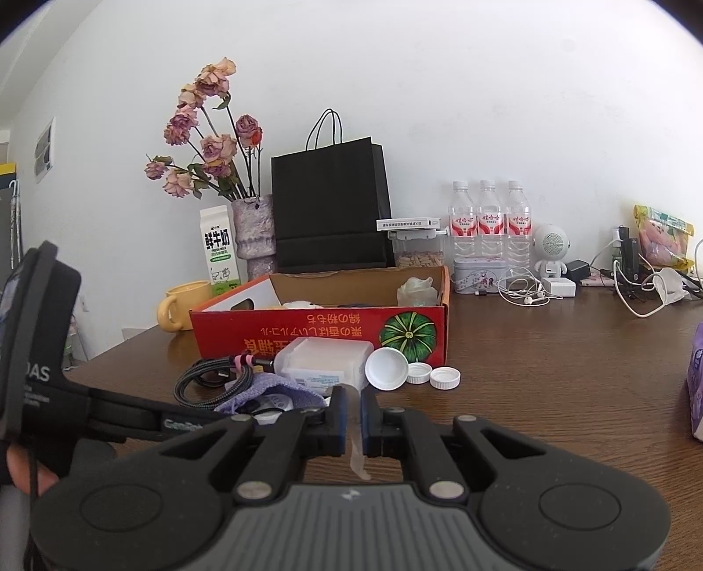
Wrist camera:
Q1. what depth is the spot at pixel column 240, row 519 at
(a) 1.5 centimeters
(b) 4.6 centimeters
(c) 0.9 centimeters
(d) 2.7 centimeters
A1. (b) 4.6 centimeters

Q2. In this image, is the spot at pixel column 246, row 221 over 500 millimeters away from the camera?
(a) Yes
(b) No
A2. (a) Yes

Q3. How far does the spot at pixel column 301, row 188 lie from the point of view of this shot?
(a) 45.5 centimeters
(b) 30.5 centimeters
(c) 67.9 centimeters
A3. (c) 67.9 centimeters

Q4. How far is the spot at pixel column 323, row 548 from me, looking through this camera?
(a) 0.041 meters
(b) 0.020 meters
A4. (a) 0.041 meters

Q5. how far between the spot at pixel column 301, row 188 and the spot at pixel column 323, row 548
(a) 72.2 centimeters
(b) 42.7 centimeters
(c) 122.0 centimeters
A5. (a) 72.2 centimeters

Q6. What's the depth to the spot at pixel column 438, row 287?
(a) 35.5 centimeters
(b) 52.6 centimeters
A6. (b) 52.6 centimeters

